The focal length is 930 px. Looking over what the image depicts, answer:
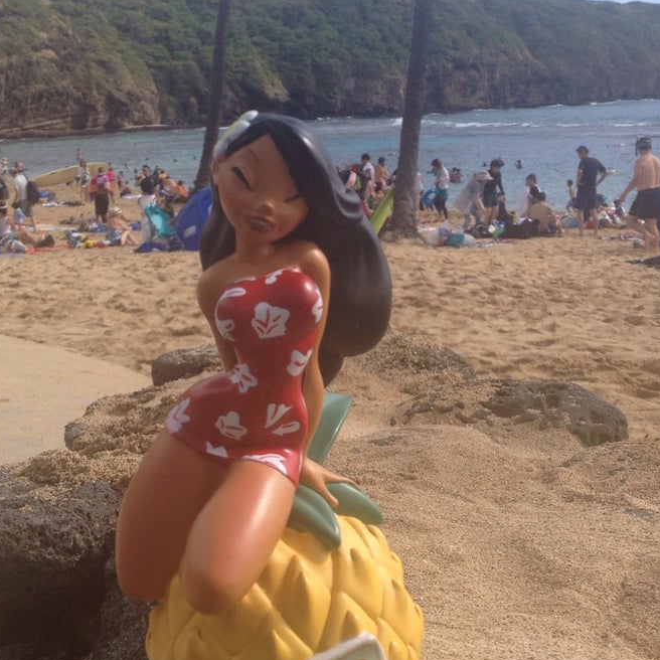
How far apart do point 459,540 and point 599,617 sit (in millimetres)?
645

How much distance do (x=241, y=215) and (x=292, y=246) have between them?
0.43 ft

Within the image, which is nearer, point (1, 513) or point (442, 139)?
point (1, 513)

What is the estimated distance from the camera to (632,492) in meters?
4.21

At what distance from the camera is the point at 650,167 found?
12.4 meters

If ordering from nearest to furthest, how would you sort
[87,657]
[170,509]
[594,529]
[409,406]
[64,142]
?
[170,509], [87,657], [594,529], [409,406], [64,142]

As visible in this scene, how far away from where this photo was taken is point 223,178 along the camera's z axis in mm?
2108

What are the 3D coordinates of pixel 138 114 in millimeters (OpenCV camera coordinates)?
(-14372, -16182, 69200)

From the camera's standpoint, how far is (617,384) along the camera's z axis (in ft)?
21.1

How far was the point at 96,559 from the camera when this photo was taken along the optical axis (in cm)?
291

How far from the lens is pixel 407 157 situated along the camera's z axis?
13.1 m

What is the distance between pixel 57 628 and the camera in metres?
2.96

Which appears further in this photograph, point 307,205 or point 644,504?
point 644,504

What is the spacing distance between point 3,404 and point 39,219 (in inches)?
630

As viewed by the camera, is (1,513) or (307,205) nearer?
(307,205)

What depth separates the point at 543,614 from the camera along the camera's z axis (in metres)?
3.09

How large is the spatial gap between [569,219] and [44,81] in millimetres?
54814

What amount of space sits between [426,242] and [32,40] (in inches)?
2355

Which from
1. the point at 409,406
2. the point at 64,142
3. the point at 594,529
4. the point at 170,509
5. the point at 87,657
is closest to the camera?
the point at 170,509

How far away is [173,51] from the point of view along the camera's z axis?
245 ft

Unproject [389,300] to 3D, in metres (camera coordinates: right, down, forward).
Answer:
(0.14, -0.07, 2.25)

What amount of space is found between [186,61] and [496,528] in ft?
243

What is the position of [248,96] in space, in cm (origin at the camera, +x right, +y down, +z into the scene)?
(-660, -1882, 7416)
